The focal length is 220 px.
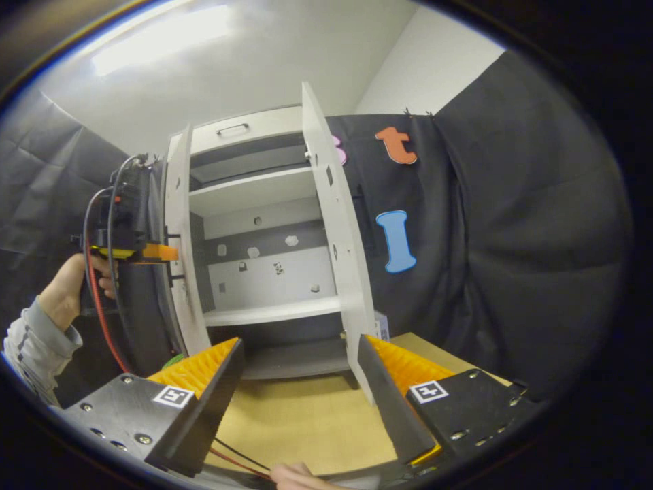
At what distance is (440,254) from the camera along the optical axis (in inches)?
38.20

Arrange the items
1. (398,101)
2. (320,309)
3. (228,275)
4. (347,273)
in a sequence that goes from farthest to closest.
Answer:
(398,101)
(228,275)
(320,309)
(347,273)

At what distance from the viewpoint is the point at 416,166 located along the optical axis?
1.05m

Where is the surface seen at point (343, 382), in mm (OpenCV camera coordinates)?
(73, 518, 593)

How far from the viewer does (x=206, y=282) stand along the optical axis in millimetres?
768

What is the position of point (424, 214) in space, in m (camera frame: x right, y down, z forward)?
(0.491, -0.175, 1.005)

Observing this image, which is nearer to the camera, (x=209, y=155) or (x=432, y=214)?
(x=209, y=155)

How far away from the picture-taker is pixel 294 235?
87.8cm

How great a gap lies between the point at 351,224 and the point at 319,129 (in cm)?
23.6

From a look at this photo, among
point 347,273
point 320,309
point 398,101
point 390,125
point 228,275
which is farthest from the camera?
point 398,101

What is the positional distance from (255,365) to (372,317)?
605 millimetres

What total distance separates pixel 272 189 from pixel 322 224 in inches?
10.81

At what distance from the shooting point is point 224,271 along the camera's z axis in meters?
0.82

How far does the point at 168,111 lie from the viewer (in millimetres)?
1263

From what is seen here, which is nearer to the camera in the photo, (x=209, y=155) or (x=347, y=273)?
(x=347, y=273)

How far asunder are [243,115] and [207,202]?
1.274 feet

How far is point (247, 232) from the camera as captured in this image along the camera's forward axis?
85.9cm

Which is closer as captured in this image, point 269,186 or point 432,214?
point 269,186

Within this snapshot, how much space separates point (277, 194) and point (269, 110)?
36.8 centimetres

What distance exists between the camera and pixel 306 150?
75.2 cm

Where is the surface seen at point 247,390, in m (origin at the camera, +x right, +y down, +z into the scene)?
(-0.254, 0.571, 0.557)

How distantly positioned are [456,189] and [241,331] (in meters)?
1.34

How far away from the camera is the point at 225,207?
77.6 centimetres
